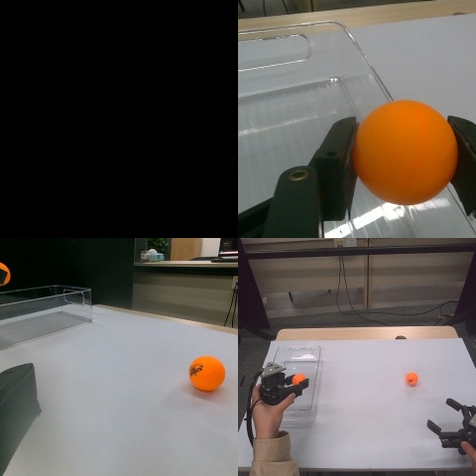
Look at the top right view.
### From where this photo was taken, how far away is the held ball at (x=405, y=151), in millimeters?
65

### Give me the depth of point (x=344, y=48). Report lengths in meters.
0.262

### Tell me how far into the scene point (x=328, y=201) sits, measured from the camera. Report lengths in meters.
0.074

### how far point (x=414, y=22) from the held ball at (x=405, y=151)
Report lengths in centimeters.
38.9

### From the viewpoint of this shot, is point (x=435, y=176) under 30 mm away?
no

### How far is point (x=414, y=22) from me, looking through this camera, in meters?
0.400

